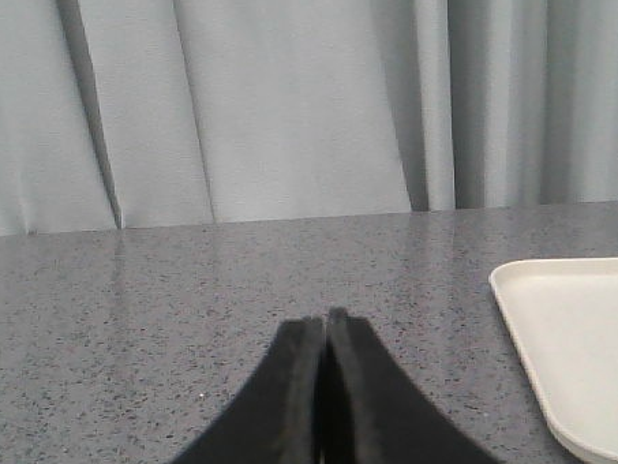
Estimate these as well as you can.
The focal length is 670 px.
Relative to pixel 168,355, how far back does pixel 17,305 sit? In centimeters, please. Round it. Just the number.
9
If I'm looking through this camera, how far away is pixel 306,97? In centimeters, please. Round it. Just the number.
61
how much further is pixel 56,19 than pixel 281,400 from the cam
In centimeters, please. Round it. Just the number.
49
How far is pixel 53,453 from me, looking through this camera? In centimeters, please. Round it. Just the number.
30
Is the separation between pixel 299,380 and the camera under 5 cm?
nope
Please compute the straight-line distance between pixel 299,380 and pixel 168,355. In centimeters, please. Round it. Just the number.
30
